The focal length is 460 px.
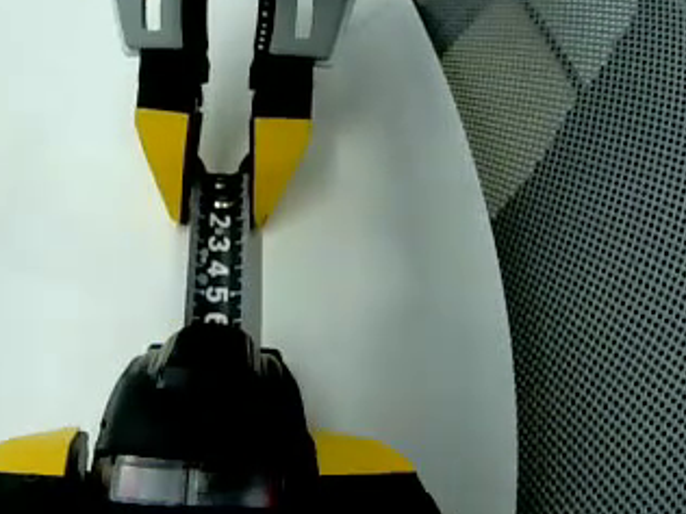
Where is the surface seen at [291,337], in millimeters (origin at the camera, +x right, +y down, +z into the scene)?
(-19, 32, 181)

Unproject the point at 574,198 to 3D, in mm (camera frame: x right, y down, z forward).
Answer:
(123, -27, 218)

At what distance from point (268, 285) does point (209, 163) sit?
0.211ft

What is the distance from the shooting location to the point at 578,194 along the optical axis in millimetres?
218

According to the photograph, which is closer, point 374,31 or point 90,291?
point 90,291

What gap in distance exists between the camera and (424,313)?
19.8 centimetres

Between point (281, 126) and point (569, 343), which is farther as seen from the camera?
point (569, 343)

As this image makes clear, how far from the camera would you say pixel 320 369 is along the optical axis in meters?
0.178

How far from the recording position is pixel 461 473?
0.175 m

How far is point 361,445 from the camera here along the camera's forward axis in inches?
4.14

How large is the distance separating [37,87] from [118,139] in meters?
0.069

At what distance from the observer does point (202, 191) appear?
0.185 meters

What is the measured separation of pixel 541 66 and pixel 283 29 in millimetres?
167

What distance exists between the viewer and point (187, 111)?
155 millimetres

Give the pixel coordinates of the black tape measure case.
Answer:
(200, 486)

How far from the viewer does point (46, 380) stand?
0.145m

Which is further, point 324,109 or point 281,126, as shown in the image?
point 324,109

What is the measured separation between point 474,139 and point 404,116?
0.059m
